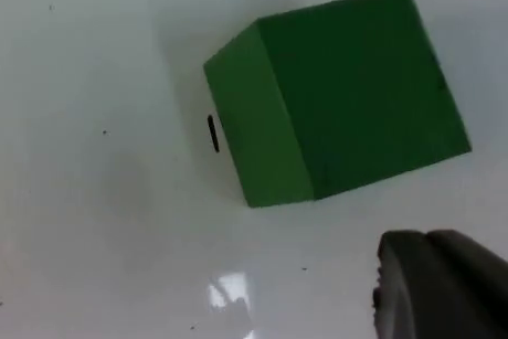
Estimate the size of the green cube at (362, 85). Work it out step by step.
Physical span ~ 6.8 cm
Opposite edges: (223, 130), (438, 62)
Apparent span = sqrt((438 - 223)**2 + (130 - 62)**2) = 225 px
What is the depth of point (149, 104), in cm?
22.4
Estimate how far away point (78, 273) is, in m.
0.21
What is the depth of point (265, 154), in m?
0.20
